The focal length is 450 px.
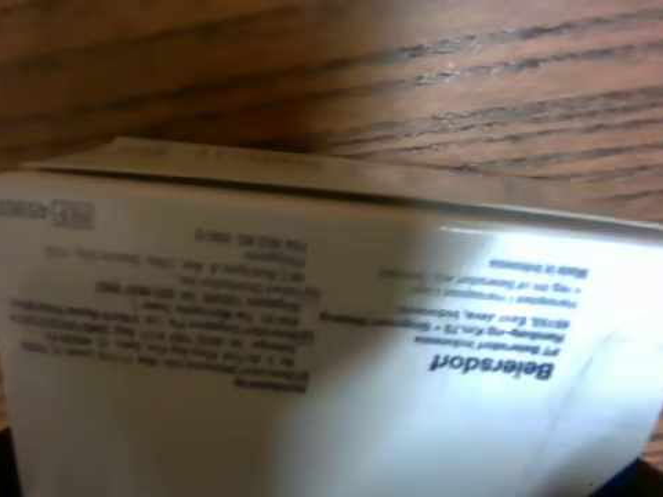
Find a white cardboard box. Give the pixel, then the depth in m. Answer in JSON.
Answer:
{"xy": [333, 344], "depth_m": 0.054}

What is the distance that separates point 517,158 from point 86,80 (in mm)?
77

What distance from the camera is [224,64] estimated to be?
0.075m

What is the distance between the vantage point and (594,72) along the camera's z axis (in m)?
0.076

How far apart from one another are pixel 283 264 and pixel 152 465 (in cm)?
3.5

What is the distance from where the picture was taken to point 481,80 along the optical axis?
7.7cm

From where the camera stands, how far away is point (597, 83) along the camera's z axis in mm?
77

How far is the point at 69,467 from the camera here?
0.195 feet

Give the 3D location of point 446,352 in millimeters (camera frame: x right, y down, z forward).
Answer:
(14, 13, 55)

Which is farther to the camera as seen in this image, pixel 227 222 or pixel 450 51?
pixel 450 51

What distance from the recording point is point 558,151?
0.081 metres

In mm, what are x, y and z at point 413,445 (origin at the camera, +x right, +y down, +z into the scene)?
(11, 26, 59)

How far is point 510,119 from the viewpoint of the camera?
0.079 metres

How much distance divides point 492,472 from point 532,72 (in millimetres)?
63

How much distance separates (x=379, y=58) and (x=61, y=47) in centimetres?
5.4

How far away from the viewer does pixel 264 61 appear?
2.96 inches
